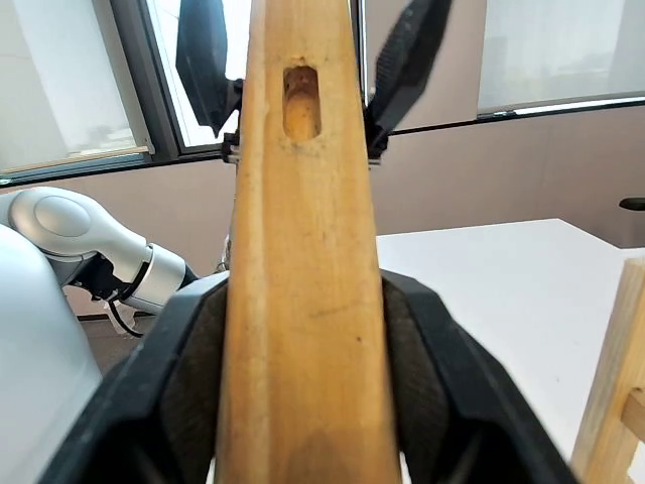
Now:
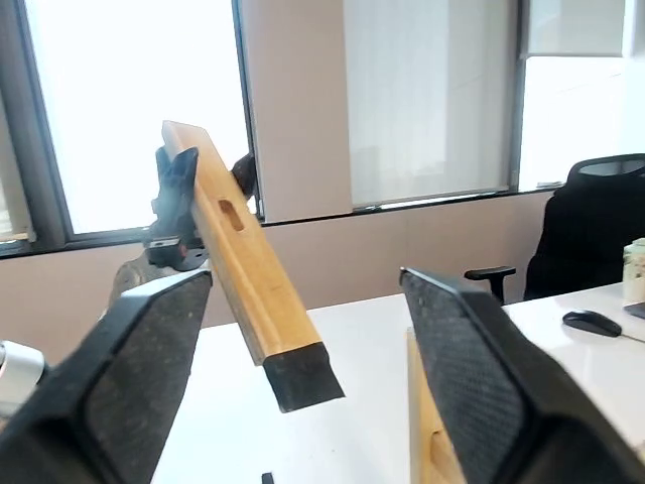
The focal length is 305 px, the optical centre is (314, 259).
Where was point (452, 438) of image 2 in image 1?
on the gripper
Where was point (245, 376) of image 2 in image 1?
hidden
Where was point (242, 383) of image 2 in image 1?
hidden
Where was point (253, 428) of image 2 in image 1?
hidden
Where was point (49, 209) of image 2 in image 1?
[163, 122]
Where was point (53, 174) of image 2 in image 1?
[163, 86]
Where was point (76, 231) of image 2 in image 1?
[186, 144]
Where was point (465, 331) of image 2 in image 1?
on the gripper
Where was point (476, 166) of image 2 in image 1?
out of view
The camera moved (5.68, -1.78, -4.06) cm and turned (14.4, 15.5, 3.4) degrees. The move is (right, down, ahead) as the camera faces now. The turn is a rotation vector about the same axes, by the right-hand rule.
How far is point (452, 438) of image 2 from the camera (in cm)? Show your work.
Same point in image 1: it moves with the camera, so can't triangulate
Estimated depth ≈ 7.5 cm
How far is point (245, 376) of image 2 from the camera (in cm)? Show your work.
Same point in image 1: hidden, so can't triangulate
Estimated depth ≈ 64.2 cm
